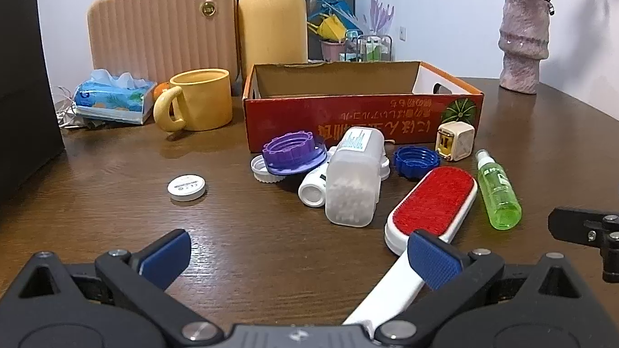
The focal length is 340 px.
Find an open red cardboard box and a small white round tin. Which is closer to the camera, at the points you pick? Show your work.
Open red cardboard box: at (361, 116), depth ~ 41.8 cm
Small white round tin: at (187, 186), depth ~ 34.2 cm
Depths: 34.2 < 41.8
Answer: small white round tin
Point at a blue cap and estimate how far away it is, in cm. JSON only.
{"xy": [415, 159], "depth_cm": 38.3}
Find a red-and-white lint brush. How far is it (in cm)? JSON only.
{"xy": [431, 205], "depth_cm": 26.8}
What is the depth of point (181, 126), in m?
0.492
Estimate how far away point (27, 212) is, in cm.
30.0
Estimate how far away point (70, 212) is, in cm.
30.8
